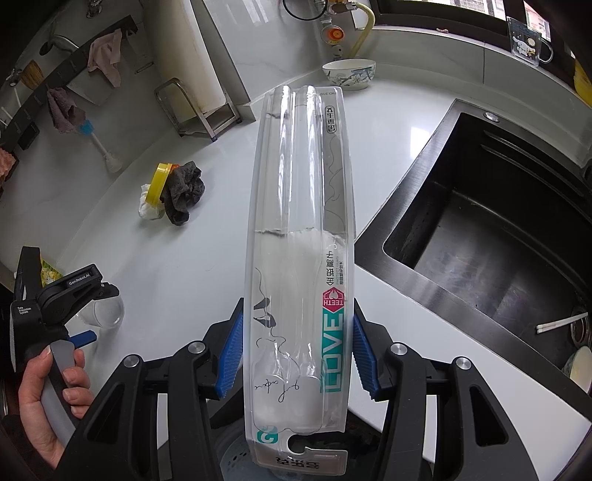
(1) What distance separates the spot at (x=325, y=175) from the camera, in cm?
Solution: 12 centimeters
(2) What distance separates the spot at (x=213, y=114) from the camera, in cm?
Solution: 40 centimeters
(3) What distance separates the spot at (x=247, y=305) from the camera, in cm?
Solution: 10 centimeters
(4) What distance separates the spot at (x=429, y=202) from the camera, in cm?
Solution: 26 centimeters
